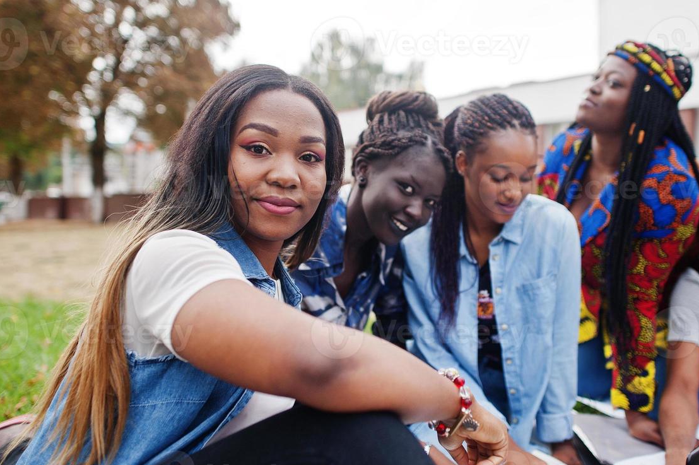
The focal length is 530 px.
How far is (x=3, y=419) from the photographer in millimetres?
2703

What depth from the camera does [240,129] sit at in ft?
4.42

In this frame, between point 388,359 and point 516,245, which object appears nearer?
point 388,359

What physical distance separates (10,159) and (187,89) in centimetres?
1489

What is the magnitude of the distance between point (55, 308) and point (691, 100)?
7.85 metres

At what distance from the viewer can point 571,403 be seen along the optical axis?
2282 mm

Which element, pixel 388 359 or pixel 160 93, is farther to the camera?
pixel 160 93

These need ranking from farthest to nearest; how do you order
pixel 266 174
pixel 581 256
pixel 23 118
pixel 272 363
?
pixel 23 118, pixel 581 256, pixel 266 174, pixel 272 363

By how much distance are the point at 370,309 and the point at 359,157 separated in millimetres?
684

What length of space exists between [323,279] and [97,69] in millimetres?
16636

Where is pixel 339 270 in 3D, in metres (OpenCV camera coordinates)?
(-0.04, 0.16, 2.28)

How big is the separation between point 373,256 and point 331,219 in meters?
0.28

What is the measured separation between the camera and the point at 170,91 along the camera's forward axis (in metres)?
16.5

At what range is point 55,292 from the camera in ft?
21.8

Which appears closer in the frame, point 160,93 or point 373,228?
point 373,228

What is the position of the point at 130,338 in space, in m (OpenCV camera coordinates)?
(-0.45, 0.22, 1.15)

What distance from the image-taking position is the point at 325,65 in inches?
157

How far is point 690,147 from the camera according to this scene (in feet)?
8.47

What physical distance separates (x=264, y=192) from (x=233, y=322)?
477mm

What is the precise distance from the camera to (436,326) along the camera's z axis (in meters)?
2.32

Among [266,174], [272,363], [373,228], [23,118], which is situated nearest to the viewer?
[272,363]

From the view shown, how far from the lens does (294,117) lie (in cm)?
138

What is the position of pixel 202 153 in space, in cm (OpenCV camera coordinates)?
(-36, -20, 133)
